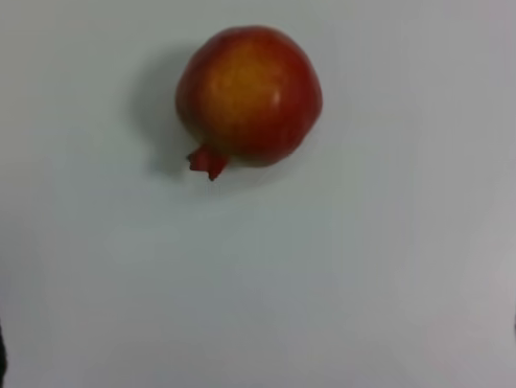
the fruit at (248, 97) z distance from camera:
31.4 centimetres.
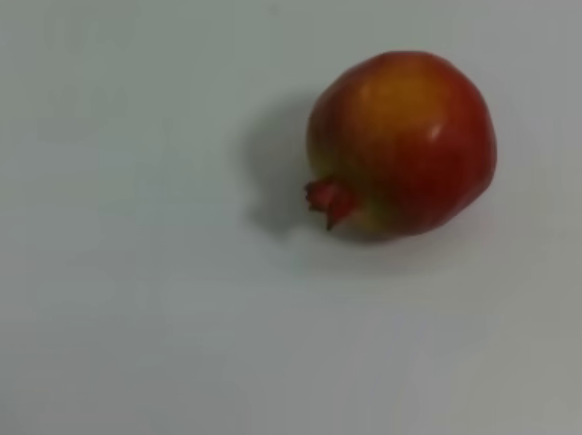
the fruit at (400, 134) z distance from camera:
37.2 centimetres.
